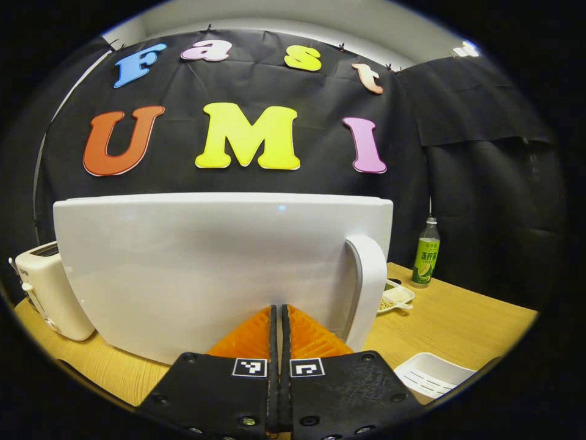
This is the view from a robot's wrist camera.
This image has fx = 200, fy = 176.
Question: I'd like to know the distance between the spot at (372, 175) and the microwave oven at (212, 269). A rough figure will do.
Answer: ~0.76 m.

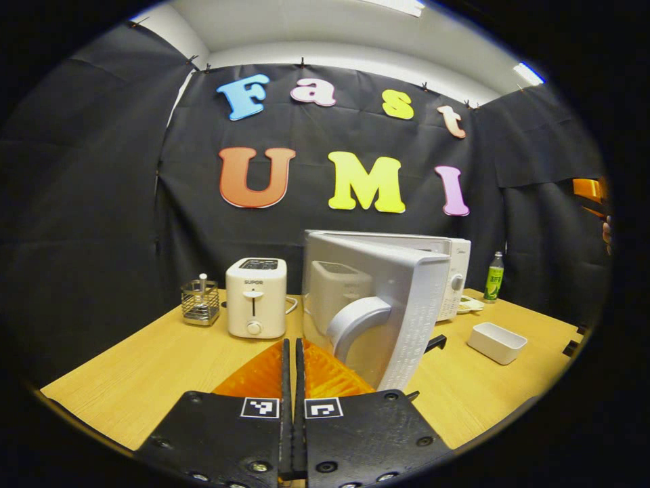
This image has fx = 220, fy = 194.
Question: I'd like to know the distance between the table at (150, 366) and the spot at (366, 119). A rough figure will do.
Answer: ~1.28 m.

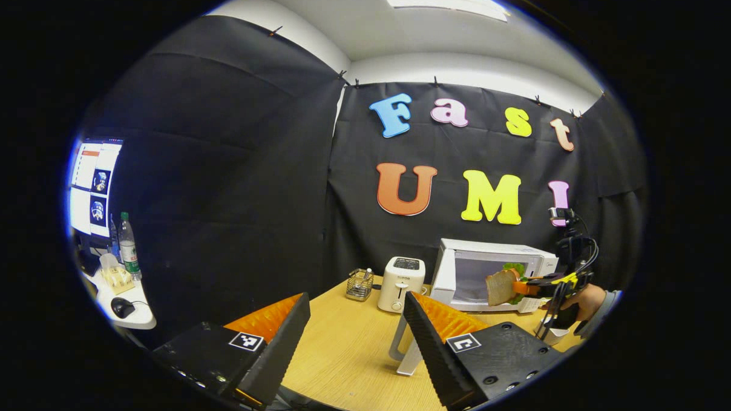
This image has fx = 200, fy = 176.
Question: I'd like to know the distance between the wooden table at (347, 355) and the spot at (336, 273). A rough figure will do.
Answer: ~0.76 m.

